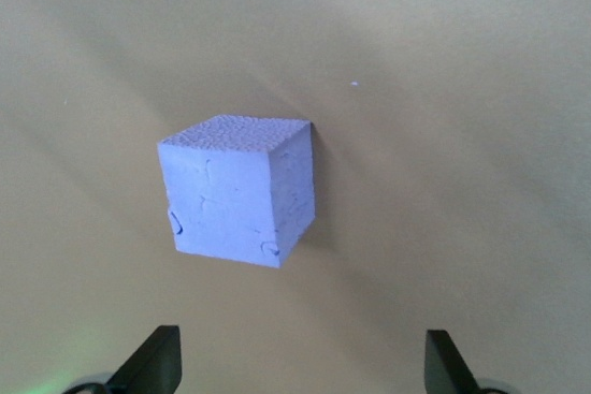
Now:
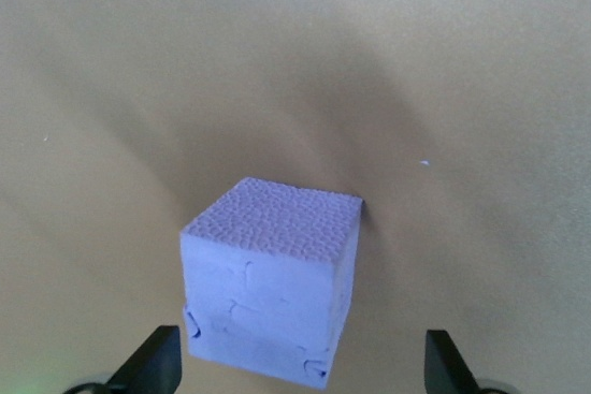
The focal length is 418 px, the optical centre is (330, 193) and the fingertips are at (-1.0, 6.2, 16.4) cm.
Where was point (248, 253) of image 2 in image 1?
[206, 153]
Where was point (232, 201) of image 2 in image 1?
[203, 126]
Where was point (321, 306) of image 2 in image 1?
[264, 190]
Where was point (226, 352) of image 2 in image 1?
[203, 244]
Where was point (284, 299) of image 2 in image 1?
[237, 189]
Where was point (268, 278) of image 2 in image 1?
[223, 172]
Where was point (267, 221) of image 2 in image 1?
[226, 135]
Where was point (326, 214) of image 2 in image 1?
[275, 129]
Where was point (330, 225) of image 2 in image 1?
[275, 135]
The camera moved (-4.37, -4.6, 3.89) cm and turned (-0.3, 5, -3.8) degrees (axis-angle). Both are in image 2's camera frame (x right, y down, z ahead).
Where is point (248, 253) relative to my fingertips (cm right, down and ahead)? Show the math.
Match in image 1: (206, 153)
Lens distortion: small
Without the rotation = (206, 153) rotated by (0.3, -5, 3.8) degrees = (168, 140)
Parallax in y = 140 - 253 = -113 px
Pixels from centre = 140 - 193 = -53 px
Depth = (focal length * move down - pixels from centre * move ahead) / parallax = (418 * (-4.6) - (-53) * 3.89) / (-113) = (-1922.8 - (-206.17)) / (-113) = -1716.63 / (-113) = 15.2 cm
Right of the camera = (x - centre x) * depth / focal length = (248 - 330) * 15.2 / 418 = -3.0 cm
Down from the camera = (y - centre y) * depth / focal length = (253 - 193) * 15.2 / 418 = 2.2 cm
From the fingertips = (right, down, depth) - fingertips = (-3.0, 2.2, 15.2) - (-1.0, 6.2, 16.4) = (-2.0, -4.0, -1.2) cm
Would closing now pinch that exact spot? no
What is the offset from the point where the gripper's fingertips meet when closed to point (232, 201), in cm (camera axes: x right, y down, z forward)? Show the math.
Match in image 1: (203, 126)
Lens distortion: small
Without the rotation = (203, 126) rotated by (0.3, -5, 3.8) degrees = (167, 112)
Parallax in y = 112 - 201 = -89 px
Pixels from centre = 112 - 193 = -81 px
Depth = (focal length * move down - pixels from centre * move ahead) / parallax = (418 * (-4.6) - (-81) * 3.89) / (-89) = (-1922.8 - (-315.09)) / (-89) = -1607.71 / (-89) = 18.1 cm
Right of the camera = (x - centre x) * depth / focal length = (232 - 330) * 18.1 / 418 = -4.2 cm
Down from the camera = (y - centre y) * depth / focal length = (201 - 193) * 18.1 / 418 = 0.3 cm
From the fingertips = (right, down, depth) - fingertips = (-4.2, 0.3, 18.1) - (-1.0, 6.2, 16.4) = (-3.2, -5.9, 1.7) cm
Would closing now pinch that exact spot? no
